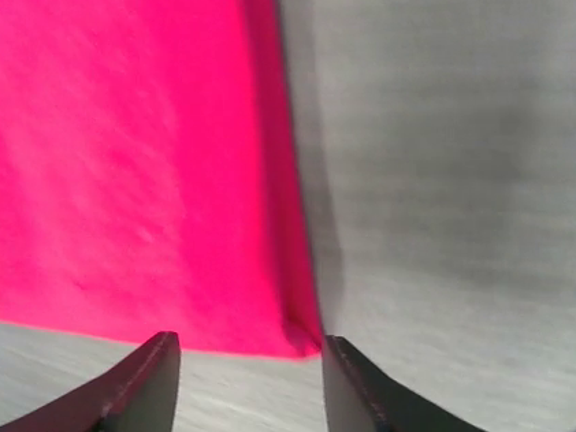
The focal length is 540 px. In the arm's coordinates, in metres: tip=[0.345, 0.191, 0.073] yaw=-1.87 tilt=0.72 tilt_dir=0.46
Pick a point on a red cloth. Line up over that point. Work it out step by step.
Red cloth: at (89, 99)
Spot straight below the gripper: (326, 284)
Gap right in the picture ≈ -0.085 m
Gap up in the picture ≈ 0.062 m
Picture right, in the arm's axes = (cos(yaw), sin(yaw)) = (cos(-1.87), sin(-1.87)) = (-0.295, -0.956)
Picture up, in the arm's axes = (-sin(yaw), cos(yaw)) = (0.956, -0.295)
Move = gap right × picture right + gap up × picture up = -0.085 × (-0.295, -0.956) + 0.062 × (0.956, -0.295) = (0.084, 0.063) m
Goal = tip + move = (0.345, 0.191) + (0.084, 0.063) = (0.429, 0.254) m
Distance to move = √(0.084² + 0.063²) = 0.105 m
Lined up before the move (within 0.02 m)? 0.105 ≥ 0.02, so no
